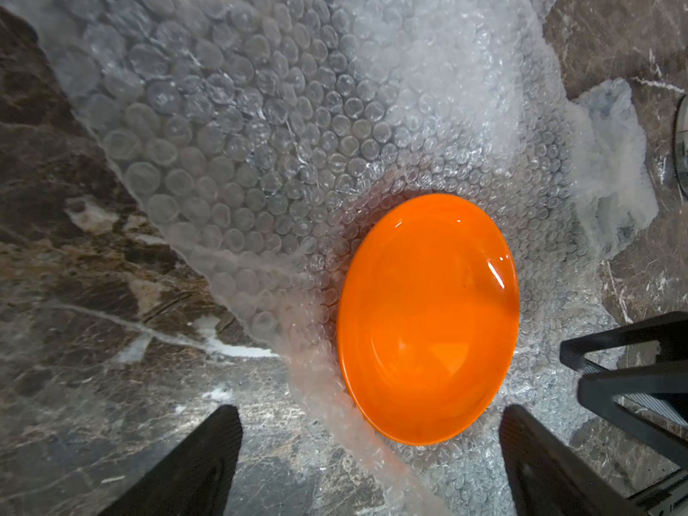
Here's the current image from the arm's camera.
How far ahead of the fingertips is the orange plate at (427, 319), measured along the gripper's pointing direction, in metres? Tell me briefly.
Close to 0.098 metres.
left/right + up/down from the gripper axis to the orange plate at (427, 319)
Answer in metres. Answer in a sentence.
You'd move 0.042 metres to the right and 0.038 metres down.
